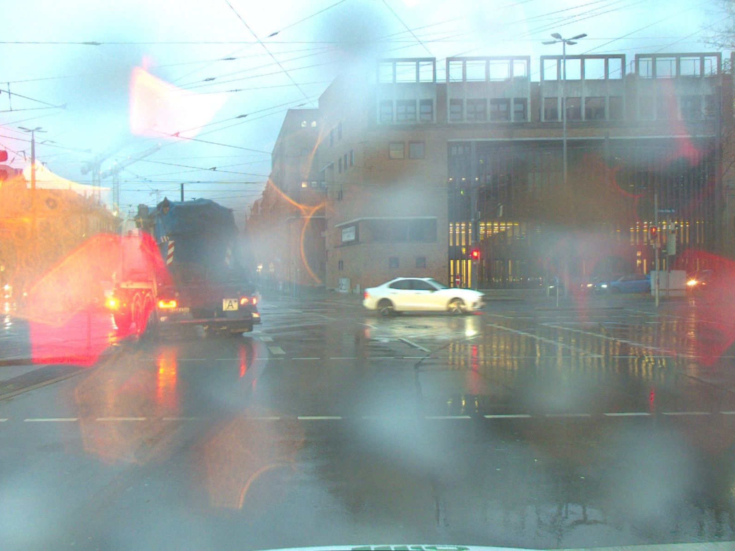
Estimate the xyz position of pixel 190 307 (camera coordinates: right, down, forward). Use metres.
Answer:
(-4.27, 0.75, 17.98)

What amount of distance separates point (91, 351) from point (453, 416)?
9.04 m

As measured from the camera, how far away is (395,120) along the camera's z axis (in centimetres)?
6680

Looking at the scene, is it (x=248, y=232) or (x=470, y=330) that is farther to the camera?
(x=470, y=330)

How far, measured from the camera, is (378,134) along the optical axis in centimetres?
6670

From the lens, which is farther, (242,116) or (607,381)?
(607,381)

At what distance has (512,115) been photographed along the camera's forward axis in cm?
6629

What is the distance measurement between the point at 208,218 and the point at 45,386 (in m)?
9.10

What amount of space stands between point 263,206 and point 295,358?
12.6 feet

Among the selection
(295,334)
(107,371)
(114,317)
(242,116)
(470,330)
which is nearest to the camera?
(107,371)

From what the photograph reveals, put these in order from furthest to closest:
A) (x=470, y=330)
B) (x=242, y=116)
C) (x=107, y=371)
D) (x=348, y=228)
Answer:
(x=348, y=228), (x=470, y=330), (x=242, y=116), (x=107, y=371)

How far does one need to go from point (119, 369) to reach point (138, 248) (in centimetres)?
1111

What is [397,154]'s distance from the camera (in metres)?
74.1

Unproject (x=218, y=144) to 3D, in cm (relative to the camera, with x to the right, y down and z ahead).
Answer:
(-376, -316, 1873)

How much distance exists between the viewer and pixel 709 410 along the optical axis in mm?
8638

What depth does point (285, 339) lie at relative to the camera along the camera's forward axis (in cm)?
1891

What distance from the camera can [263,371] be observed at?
735 inches

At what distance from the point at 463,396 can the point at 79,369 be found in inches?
249

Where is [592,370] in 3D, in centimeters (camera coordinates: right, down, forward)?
(1255, 506, 4132)

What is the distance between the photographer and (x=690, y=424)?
305 inches

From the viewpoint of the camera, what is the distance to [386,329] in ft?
95.5

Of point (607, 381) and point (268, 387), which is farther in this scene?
point (607, 381)

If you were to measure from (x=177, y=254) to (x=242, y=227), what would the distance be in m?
1.79
